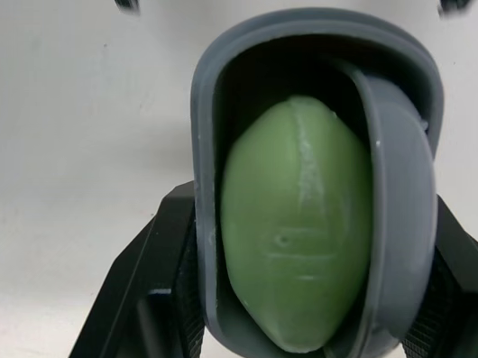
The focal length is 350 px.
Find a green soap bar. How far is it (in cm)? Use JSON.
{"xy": [296, 195], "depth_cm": 5.4}
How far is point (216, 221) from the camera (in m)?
0.063
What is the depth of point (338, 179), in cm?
5.5
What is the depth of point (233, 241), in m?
0.061
